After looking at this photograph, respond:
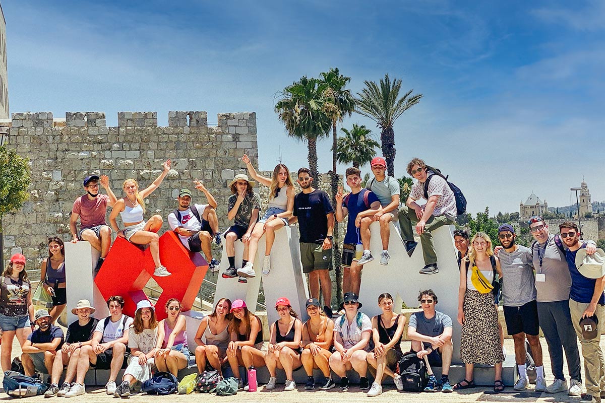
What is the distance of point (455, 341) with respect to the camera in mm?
7109

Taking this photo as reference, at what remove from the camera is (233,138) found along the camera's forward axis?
16.2 metres

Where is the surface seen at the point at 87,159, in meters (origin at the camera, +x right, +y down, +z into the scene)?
(-5.89, -1.14, 16.11)

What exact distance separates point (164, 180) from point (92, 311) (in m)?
8.53

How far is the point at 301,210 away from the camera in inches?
311

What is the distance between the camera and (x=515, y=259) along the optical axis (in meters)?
6.51

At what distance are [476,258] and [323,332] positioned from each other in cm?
201

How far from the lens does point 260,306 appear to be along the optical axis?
17219mm

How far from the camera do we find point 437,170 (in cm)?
728

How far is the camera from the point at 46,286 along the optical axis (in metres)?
8.38

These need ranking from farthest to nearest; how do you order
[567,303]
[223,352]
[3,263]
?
[3,263] > [223,352] > [567,303]

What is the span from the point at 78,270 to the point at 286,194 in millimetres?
3092

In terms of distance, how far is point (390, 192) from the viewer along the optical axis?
25.0 feet

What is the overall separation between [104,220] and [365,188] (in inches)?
148

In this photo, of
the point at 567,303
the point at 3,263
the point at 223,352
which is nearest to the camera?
the point at 567,303

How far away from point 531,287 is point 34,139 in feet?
46.1

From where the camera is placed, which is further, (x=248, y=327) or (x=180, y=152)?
(x=180, y=152)

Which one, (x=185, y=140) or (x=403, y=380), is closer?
(x=403, y=380)

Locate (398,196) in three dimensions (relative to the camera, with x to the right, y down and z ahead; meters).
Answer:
(1.23, -0.07, 7.56)

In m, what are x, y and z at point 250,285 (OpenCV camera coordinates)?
(-0.72, 1.18, 8.23)

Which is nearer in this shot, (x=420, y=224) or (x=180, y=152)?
(x=420, y=224)

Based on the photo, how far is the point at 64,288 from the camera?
8438mm

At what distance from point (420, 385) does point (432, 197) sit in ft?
7.23
